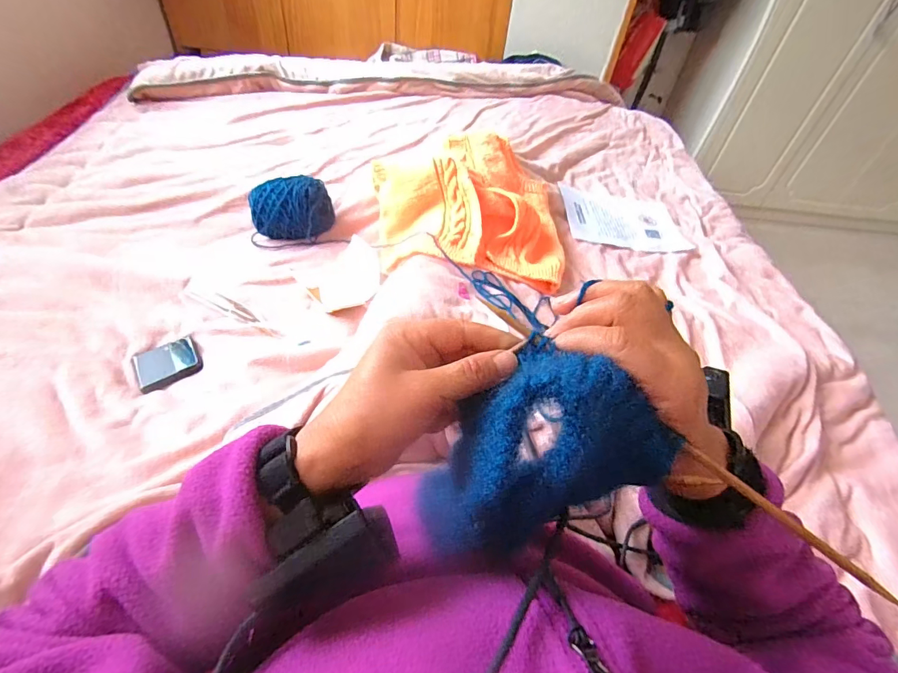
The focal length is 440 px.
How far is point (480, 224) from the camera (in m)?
0.82
